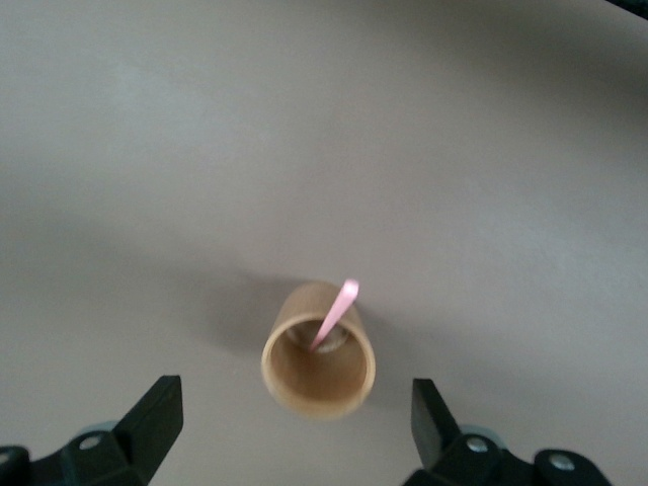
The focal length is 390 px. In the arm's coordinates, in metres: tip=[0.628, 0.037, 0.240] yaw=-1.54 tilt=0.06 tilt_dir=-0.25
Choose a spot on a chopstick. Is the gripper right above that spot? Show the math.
Chopstick: pixel (335, 314)
Going straight down, the gripper lands at: (307, 316)
Gap right in the image ~ 0.018 m
Gap up in the image ~ 0.012 m
Image right, in the arm's axes = (cos(yaw), sin(yaw)) = (cos(-1.54), sin(-1.54)) = (0.031, -1.000)
Image up, in the arm's axes = (-sin(yaw), cos(yaw)) = (1.000, 0.031)
Move = gap right * image right + gap up * image up = 0.018 * (0.031, -1.000) + 0.012 * (1.000, 0.031) = (0.013, -0.018) m
Goal = tip + move = (0.628, 0.037) + (0.013, -0.018) = (0.641, 0.019) m
Length of the move = sqrt(0.013**2 + (-0.018)**2) = 0.022 m
Lined up (within 0.02 m)? 0.022 >= 0.02, so no
